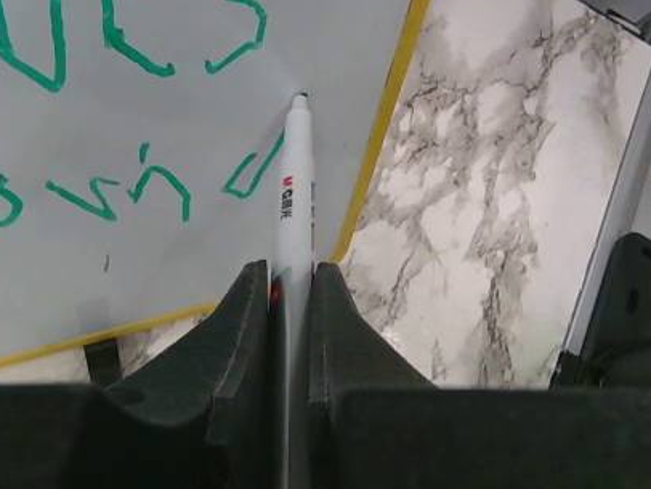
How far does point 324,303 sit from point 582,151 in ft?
1.100

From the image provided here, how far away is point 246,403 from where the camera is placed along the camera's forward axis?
0.076 m

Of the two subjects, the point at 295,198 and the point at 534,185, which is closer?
the point at 295,198

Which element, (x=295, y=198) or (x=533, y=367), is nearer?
(x=295, y=198)

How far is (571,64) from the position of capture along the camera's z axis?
1.376 feet

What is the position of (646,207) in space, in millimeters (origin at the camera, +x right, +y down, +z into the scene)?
(205, -24, 398)

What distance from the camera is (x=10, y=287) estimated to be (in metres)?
0.225

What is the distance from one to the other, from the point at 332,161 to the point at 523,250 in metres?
0.173

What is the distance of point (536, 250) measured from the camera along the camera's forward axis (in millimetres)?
367

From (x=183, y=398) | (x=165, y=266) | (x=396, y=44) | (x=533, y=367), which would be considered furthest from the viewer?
(x=533, y=367)

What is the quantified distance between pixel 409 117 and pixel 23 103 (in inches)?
9.80

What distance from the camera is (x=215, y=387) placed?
0.262 feet

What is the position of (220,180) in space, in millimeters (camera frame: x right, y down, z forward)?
(-37, -23, 223)

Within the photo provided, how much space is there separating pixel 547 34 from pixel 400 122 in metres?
0.140

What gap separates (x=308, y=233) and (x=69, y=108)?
79mm

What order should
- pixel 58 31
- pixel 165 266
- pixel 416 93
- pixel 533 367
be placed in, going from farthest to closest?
pixel 416 93 > pixel 533 367 > pixel 165 266 > pixel 58 31

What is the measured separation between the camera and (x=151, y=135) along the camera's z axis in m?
0.193

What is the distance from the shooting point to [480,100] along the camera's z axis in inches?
15.37

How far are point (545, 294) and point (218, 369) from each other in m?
0.307

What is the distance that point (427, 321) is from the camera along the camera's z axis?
336 mm

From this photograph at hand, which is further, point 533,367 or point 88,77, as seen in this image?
point 533,367

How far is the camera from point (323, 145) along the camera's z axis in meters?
0.228

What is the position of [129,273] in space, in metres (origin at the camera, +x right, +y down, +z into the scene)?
(-0.076, 0.011, 0.245)
